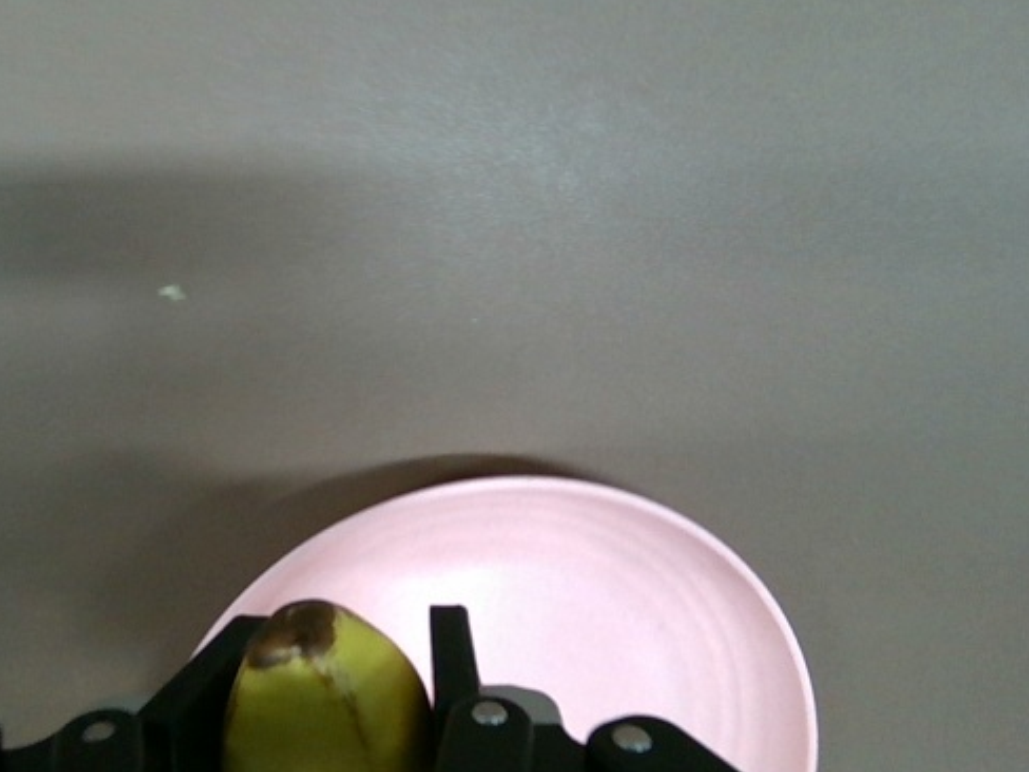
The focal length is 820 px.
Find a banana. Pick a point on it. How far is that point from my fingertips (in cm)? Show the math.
Where the fingertips would meet: at (343, 652), depth ≈ 16.4 cm
Banana: at (332, 730), depth ≈ 12.0 cm
Ahead = object depth - fingertip depth = 12.0 - 16.4 = -4.4 cm
Right of the fingertips ≈ 0.1 cm
Down from the fingertips ≈ -0.4 cm
Total distance = √(ahead² + right² + down²) = √((-4.4)² + 0.1² + (-0.4)²) = 4.4 cm
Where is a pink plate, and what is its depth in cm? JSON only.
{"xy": [604, 640], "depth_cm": 24.0}
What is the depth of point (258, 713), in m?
0.122
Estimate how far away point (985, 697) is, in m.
0.271
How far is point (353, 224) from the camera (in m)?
0.220
